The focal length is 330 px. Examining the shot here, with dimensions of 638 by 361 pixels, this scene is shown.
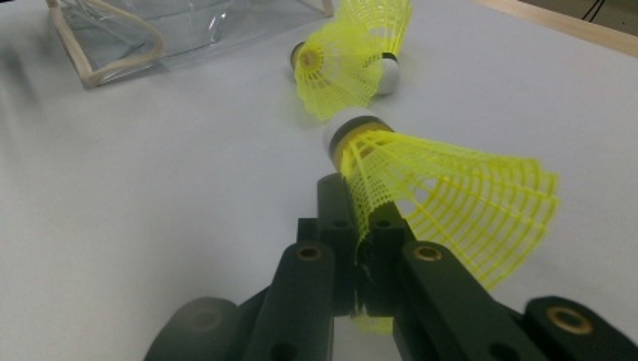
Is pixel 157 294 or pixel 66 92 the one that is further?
pixel 66 92

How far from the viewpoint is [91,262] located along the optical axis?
0.16m

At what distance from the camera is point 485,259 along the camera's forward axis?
0.433 feet

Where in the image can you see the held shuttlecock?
[443,187]

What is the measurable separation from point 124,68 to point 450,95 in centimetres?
26.5

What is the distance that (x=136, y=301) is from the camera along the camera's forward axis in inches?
5.85

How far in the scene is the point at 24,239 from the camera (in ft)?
0.57

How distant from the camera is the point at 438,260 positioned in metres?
0.07

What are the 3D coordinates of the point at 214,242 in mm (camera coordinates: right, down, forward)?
(-54, 33, 169)

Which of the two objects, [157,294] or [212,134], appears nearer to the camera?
[157,294]

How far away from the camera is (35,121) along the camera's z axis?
0.24 meters

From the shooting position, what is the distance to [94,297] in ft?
0.49

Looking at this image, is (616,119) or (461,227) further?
(616,119)

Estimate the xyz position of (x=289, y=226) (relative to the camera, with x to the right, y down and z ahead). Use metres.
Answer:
(-0.015, 0.025, 0.174)

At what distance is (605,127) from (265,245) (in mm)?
240

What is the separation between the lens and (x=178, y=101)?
0.828 ft

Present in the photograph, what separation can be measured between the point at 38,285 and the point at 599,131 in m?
0.34

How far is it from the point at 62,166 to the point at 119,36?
0.17 m
